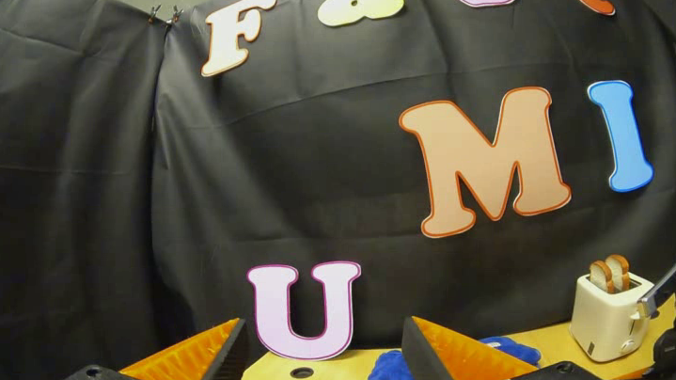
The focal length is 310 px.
Compare pixel (503,174) with pixel (329,38): which one is closer to the camera?
=> pixel (503,174)
Where along the depth axis is pixel (209,59), counting from the camera? Report lengths in centimetres. A rough figure will do. Leave out the unit.
=> 86
So how far away from us is pixel (217,34) in this picture? Report lengths in centimetres. A rough figure will do. Leave out the unit.
=> 89
What's nearer the camera in this picture, pixel (423,375) or pixel (577,213)?
=> pixel (423,375)
